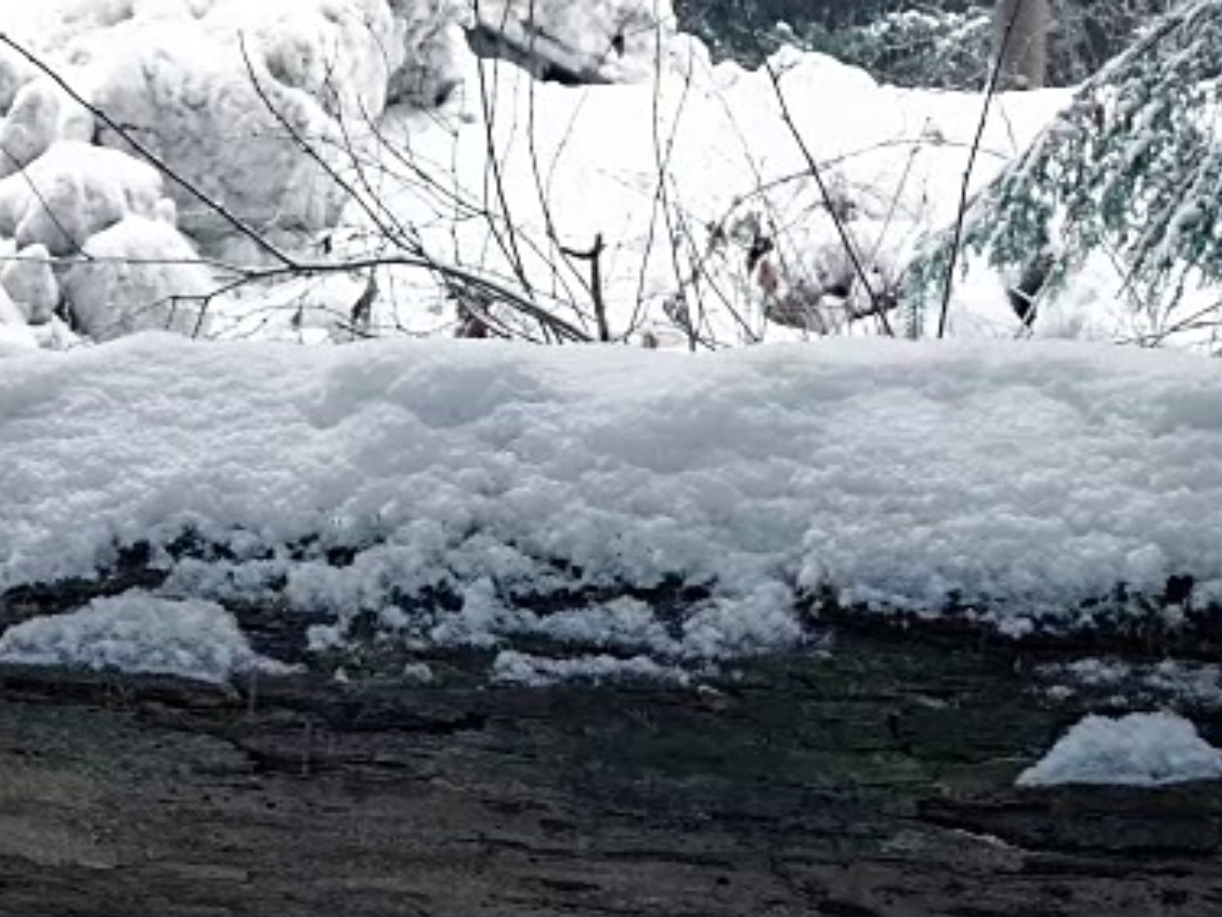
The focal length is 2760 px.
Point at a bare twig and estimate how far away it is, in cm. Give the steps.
Location: (830, 206)
Opposite edges: (768, 66), (892, 336)
Size in pixels = √((892 - 768)² + (336 - 66)²) = 297 px
Actual size ≈ 32.0 cm
Depth = focal length · actual size / size in pixels = 2760 · 32.0 / 297 = 297.4 cm
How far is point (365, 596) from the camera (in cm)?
149.5
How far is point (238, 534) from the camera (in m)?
1.522
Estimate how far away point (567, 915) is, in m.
1.578
